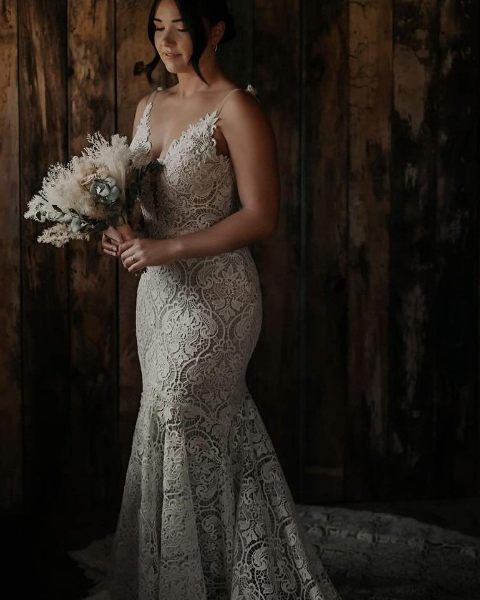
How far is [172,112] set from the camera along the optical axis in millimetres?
3145

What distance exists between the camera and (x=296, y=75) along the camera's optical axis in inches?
159

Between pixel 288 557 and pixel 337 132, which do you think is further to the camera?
pixel 337 132

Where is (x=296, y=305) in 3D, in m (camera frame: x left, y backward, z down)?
(-0.21, -4.20, 0.02)

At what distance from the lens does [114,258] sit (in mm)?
4085

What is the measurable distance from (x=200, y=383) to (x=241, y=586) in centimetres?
54

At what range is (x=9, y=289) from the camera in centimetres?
407

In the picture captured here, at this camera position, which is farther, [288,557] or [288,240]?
[288,240]

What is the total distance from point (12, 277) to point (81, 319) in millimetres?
301

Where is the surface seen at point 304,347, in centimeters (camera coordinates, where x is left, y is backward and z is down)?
(-24, -423, 18)

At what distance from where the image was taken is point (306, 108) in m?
4.08

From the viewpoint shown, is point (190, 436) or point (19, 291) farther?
point (19, 291)

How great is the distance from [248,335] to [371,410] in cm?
136

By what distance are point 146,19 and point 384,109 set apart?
3.13 feet

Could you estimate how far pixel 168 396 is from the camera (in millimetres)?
3029

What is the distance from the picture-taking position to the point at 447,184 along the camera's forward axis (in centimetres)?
422

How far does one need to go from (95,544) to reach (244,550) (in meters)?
1.02

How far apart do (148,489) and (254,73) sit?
1675 mm

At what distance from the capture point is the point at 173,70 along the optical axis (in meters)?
3.11

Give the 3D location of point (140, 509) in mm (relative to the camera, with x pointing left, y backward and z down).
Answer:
(286, -3199, 596)

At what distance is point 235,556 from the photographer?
300 cm
